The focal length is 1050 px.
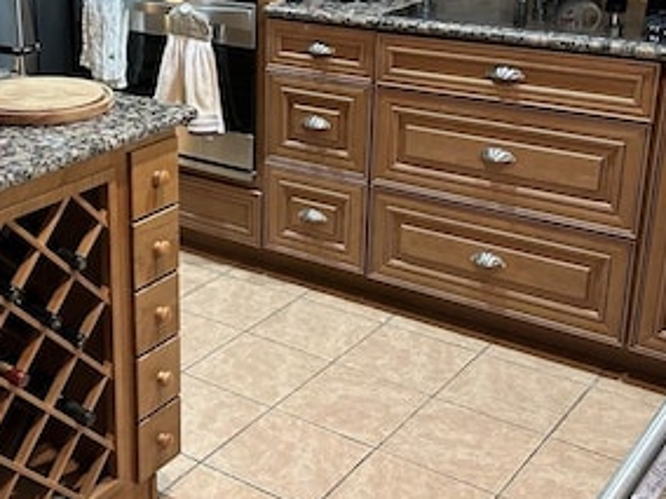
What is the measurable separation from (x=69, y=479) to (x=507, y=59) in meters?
1.55

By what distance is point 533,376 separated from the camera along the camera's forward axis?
296 cm

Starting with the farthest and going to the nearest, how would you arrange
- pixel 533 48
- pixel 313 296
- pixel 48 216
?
pixel 313 296
pixel 533 48
pixel 48 216

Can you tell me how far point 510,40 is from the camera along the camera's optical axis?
2.77m

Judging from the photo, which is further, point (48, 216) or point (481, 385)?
point (481, 385)

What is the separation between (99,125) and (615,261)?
5.13 feet

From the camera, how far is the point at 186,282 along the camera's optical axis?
11.2 ft

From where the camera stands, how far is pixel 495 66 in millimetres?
2826

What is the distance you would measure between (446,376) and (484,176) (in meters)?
0.55

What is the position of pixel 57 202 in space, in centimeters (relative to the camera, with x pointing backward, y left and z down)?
(-178, 48, -8)

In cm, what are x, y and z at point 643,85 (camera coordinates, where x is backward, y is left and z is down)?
(-266, -75, -41)

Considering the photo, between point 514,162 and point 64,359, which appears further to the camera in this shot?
point 514,162

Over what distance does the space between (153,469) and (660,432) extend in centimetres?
131

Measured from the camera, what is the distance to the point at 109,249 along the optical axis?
192 cm

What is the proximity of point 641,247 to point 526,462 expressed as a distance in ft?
2.16

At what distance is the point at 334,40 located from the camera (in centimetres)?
303

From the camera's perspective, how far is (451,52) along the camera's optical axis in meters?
2.87

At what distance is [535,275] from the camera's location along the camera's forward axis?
2.99 m

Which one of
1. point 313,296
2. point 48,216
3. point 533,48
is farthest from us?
point 313,296

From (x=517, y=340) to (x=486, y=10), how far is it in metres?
0.96

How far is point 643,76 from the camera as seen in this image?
2.65 meters

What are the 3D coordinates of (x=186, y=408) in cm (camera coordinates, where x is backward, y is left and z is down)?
(-269, 38, 41)
